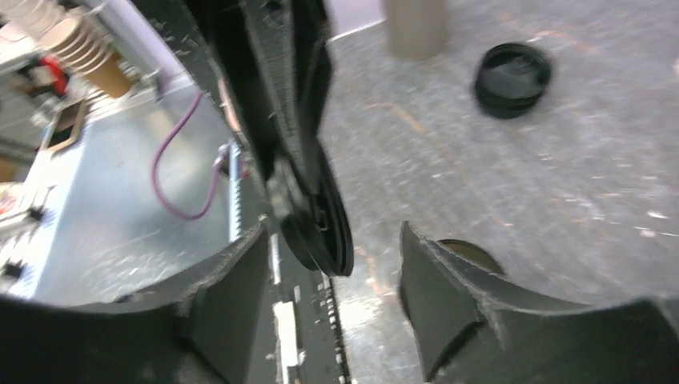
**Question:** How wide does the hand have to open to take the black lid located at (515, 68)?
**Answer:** 8.6 centimeters.

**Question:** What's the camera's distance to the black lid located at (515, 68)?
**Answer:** 45.1 centimeters.

